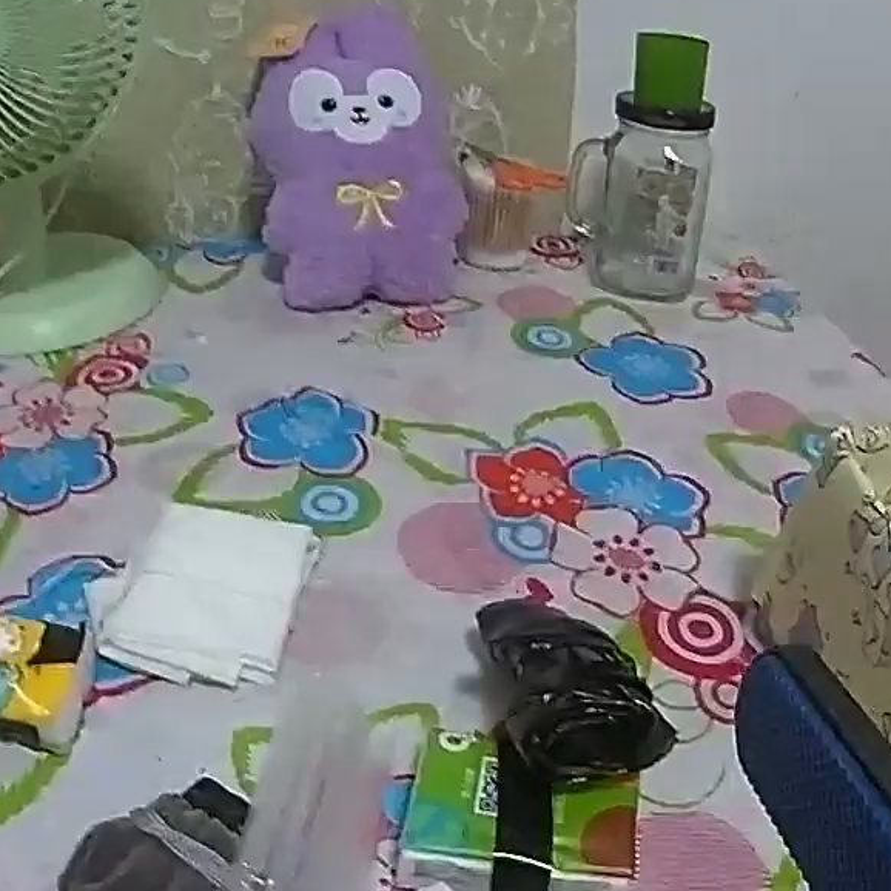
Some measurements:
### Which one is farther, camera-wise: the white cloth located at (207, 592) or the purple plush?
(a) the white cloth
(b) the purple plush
b

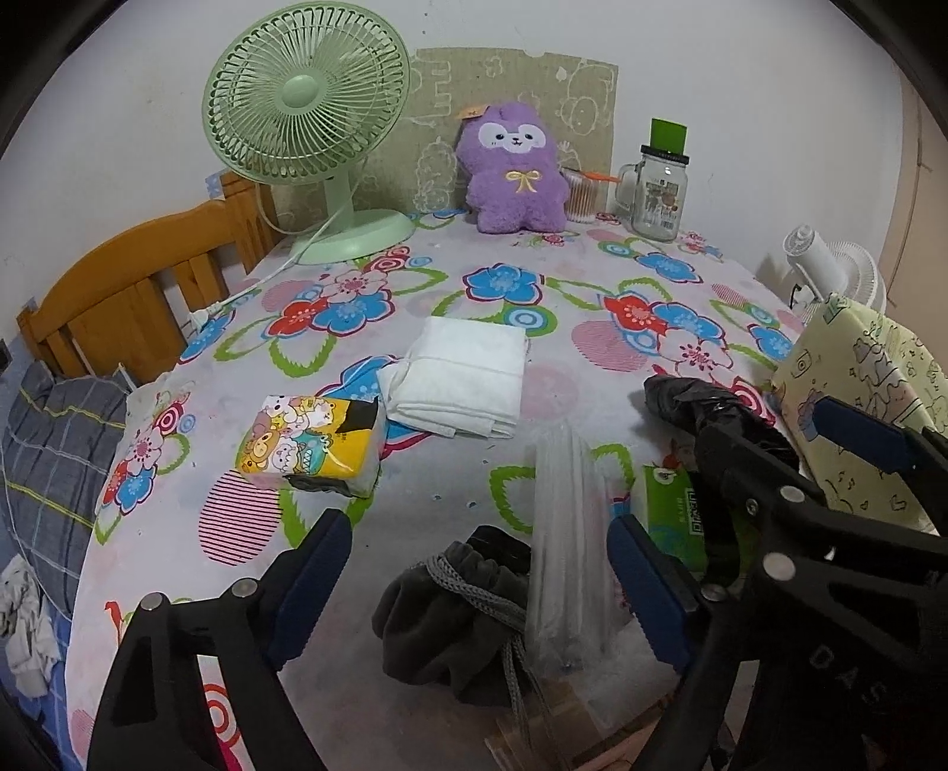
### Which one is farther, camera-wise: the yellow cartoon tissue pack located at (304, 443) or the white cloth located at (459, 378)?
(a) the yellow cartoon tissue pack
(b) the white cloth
b

